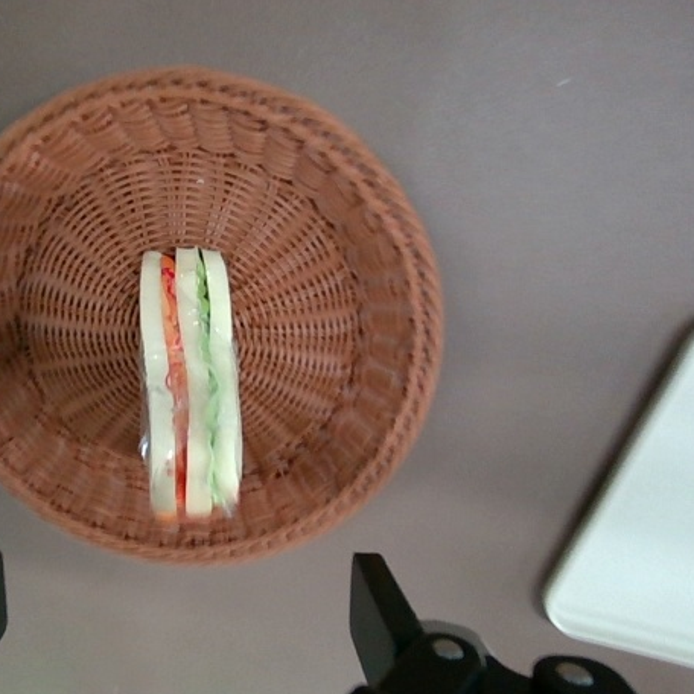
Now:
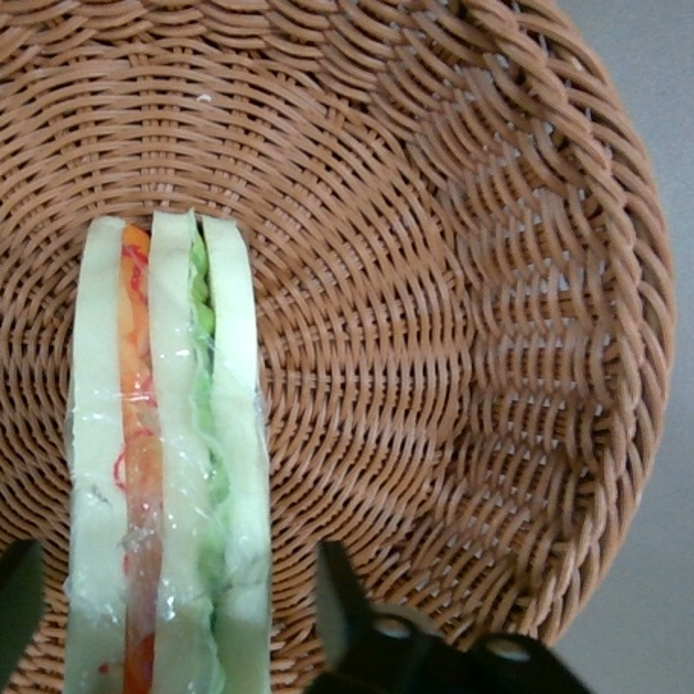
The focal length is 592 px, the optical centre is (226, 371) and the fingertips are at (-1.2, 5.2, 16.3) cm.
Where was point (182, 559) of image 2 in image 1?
[198, 418]
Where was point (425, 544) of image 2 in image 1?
[338, 422]
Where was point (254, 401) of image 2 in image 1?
[230, 346]
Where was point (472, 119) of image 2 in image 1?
[340, 195]
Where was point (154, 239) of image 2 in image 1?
[177, 264]
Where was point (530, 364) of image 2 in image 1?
[383, 320]
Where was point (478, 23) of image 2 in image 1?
[328, 158]
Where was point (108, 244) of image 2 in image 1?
[153, 268]
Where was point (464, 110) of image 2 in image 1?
[336, 190]
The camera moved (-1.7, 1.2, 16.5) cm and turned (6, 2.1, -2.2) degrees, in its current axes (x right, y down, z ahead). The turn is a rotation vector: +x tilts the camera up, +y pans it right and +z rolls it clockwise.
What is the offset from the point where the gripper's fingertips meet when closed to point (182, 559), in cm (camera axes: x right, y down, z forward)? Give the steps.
Match in image 1: (198, 418)
Lens distortion: small
Without the rotation = (198, 418) rotated by (-6, -2.1, 2.2) degrees = (173, 480)
Parallax in y = 480 - 559 = -79 px
Pixels from centre = 480 - 371 = 109 px
Depth = (focal length · move down - pixels from centre · move ahead) / parallax = (592 · 1.2 - 109 · 16.5) / (-79) = (710.4 - 1798.5) / (-79) = -1088.1 / (-79) = 13.8 cm
Right of the camera = (x - centre x) · depth / focal length = (182 - 226) · 13.8 / 592 = -1.0 cm
Down from the camera = (y - centre y) · depth / focal length = (559 - 371) · 13.8 / 592 = 4.4 cm
Offset = (right, down, depth) - fingertips = (-1.0, 4.4, 13.8) - (-1.2, 5.2, 16.3) = (0.2, -0.8, -2.5) cm
Between the fingers? maybe
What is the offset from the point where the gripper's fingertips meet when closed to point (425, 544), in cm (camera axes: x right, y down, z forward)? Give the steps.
Match in image 1: (338, 422)
Lens distortion: small
Without the rotation = (338, 422) rotated by (-6, -2.1, 2.2) degrees = (314, 489)
Parallax in x = 314 - 425 = -111 px
Pixels from centre = 314 - 226 = 88 px
Depth = (focal length · move right - pixels from centre · move ahead) / parallax = (592 · (-1.7) - 88 · 16.5) / (-111) = (-1006.4 - 1452) / (-111) = -2458.4 / (-111) = 22.1 cm
Right of the camera = (x - centre x) · depth / focal length = (425 - 226) · 22.1 / 592 = 7.4 cm
Down from the camera = (y - centre y) · depth / focal length = (544 - 371) · 22.1 / 592 = 6.5 cm
Offset = (right, down, depth) - fingertips = (7.4, 6.5, 22.1) - (-1.2, 5.2, 16.3) = (8.6, 1.3, 5.8) cm
Between the fingers? no
